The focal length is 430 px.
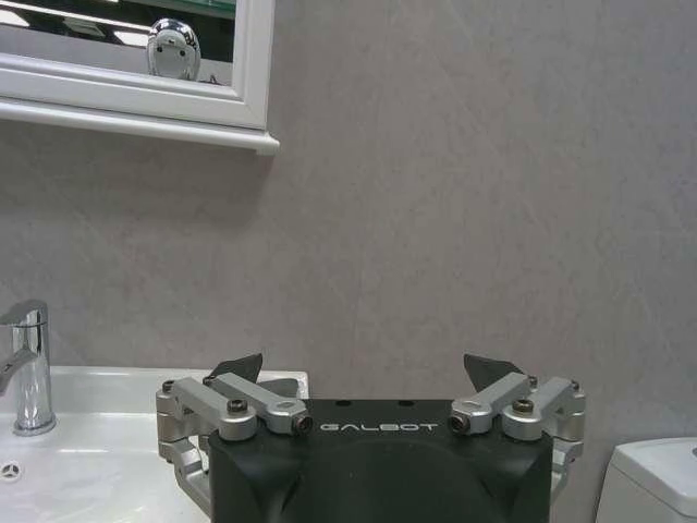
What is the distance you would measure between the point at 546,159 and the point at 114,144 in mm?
697

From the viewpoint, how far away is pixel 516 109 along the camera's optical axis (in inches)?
27.64

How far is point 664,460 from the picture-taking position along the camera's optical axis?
79.9cm

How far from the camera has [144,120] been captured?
20.19 inches

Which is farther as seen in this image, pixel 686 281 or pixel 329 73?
pixel 686 281

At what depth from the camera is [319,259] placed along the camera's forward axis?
2.268 feet

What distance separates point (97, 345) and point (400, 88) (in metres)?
0.62

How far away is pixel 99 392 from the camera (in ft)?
2.07

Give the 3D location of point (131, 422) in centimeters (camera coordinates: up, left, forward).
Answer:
(-23.9, 31.9, 62.6)

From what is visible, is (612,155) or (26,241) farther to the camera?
(612,155)

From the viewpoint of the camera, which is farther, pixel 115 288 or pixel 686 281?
pixel 686 281

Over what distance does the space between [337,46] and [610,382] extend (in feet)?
2.68

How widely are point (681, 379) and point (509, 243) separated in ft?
1.67

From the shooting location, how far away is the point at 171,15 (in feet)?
1.77

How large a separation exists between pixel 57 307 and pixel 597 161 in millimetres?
930

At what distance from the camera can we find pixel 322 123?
65.4 centimetres

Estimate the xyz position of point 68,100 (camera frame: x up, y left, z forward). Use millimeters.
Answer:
(195, 327, 492)

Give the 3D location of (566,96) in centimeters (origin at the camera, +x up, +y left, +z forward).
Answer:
(28.9, -38.5, 71.2)

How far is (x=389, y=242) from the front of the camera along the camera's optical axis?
0.71 m

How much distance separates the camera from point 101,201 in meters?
0.61

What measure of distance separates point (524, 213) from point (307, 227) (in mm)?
383
